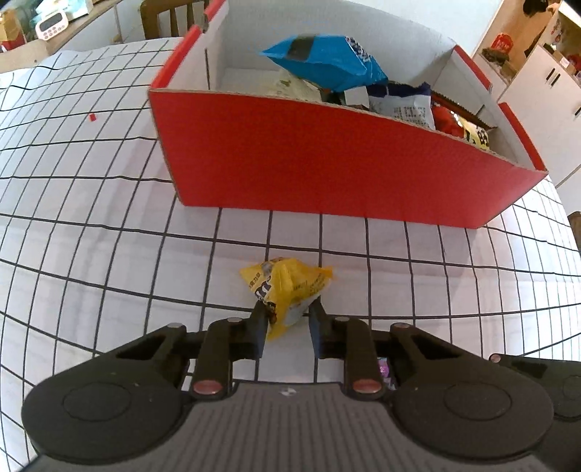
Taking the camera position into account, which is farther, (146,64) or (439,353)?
(146,64)

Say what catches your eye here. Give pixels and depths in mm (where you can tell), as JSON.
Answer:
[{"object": "blue chip bag", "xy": [326, 61], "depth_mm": 132}, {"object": "wooden chair", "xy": [149, 18]}, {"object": "red box", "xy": [326, 170], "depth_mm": 153}]

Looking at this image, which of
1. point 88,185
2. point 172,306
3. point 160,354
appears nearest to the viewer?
point 160,354

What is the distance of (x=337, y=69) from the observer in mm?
134

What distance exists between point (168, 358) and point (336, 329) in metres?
0.062

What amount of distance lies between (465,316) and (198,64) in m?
0.289

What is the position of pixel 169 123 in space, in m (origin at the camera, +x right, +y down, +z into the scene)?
(-0.058, -0.059, 0.115)

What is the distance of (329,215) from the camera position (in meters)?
0.210

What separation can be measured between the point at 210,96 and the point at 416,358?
12.5 cm

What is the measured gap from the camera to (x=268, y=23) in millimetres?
222

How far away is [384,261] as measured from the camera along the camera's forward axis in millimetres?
202

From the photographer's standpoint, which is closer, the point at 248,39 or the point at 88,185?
the point at 88,185

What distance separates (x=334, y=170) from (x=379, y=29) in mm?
224

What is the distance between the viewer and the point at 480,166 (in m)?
0.132

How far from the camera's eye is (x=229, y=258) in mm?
185

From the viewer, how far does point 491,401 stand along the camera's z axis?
4.3cm

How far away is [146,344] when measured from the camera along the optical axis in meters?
0.080

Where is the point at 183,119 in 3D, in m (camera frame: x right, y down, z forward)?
(-0.050, -0.059, 0.114)
